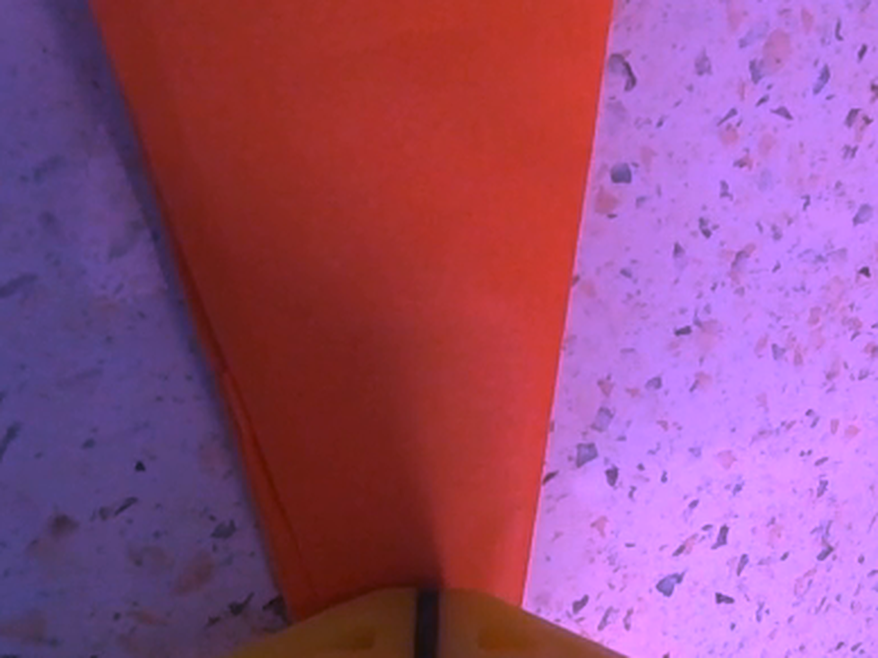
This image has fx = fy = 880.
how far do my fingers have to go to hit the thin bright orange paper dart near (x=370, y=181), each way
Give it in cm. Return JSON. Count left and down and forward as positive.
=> {"left_cm": 0.5, "down_cm": -4.9, "forward_cm": 0.5}
